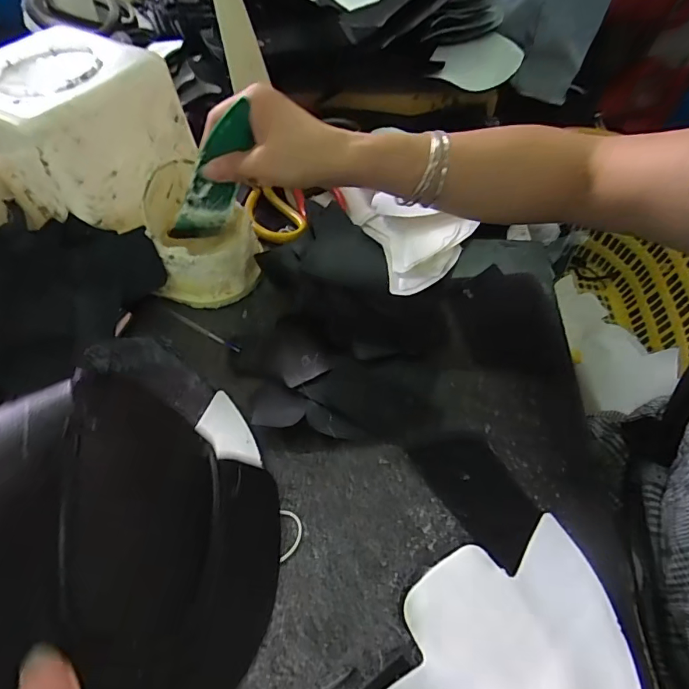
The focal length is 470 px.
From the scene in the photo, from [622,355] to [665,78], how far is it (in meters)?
1.147

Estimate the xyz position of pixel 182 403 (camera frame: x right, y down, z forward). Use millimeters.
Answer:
(-136, 50, 390)

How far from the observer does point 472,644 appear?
0.957 ft

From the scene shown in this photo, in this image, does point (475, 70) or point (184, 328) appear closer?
point (184, 328)

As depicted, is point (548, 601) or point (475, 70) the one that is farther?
point (475, 70)

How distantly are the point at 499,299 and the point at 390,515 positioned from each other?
0.230 metres

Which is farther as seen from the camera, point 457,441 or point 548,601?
point 457,441

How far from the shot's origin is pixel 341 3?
74.7cm

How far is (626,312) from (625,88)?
75.6cm

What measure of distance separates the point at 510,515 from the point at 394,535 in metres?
0.086

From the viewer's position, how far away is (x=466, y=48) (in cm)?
60.3

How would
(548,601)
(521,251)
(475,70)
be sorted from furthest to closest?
1. (475,70)
2. (521,251)
3. (548,601)

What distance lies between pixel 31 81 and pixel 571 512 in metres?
0.544

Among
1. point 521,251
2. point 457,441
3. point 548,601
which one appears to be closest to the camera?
point 548,601

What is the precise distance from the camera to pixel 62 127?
35.0 cm

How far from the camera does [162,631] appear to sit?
18.0cm

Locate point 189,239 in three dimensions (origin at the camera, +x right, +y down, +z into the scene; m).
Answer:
(-0.142, -0.096, 0.426)

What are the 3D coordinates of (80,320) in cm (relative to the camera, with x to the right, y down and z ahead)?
(-21.9, -2.0, 38.6)

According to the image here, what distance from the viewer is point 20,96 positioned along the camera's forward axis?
1.201 feet

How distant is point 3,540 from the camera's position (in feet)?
0.519

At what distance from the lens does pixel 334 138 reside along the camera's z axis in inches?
13.66

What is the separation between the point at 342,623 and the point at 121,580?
17.8 cm

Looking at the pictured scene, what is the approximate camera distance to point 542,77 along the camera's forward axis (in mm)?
842
